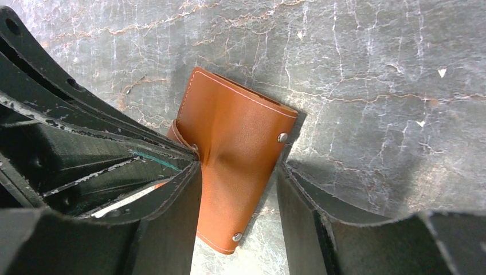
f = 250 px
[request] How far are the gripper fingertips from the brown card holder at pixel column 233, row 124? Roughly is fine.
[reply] roughly 1 inch
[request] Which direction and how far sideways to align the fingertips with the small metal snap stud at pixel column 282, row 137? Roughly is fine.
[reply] right: 1 inch
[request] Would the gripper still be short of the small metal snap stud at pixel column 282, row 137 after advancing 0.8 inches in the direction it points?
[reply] no
